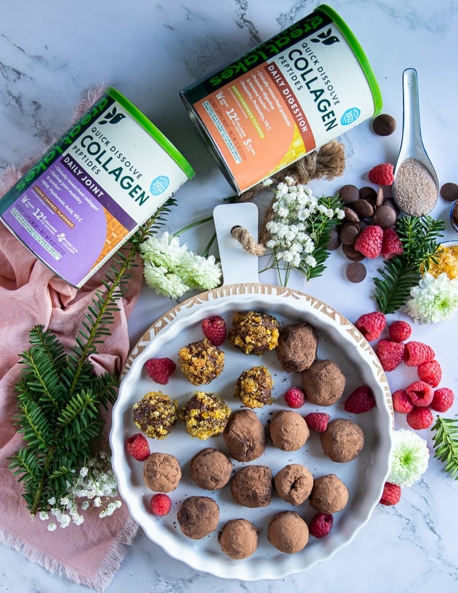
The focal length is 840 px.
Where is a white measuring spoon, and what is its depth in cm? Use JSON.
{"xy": [413, 137], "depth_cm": 79.5}
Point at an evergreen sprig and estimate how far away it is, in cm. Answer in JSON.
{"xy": [71, 386], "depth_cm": 74.2}
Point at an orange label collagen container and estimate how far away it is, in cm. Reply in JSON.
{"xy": [285, 98], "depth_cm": 68.9}
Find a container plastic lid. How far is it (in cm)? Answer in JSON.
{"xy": [357, 54], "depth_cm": 67.8}
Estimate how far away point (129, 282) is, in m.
0.786
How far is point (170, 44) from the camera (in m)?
0.790
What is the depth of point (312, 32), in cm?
68.7
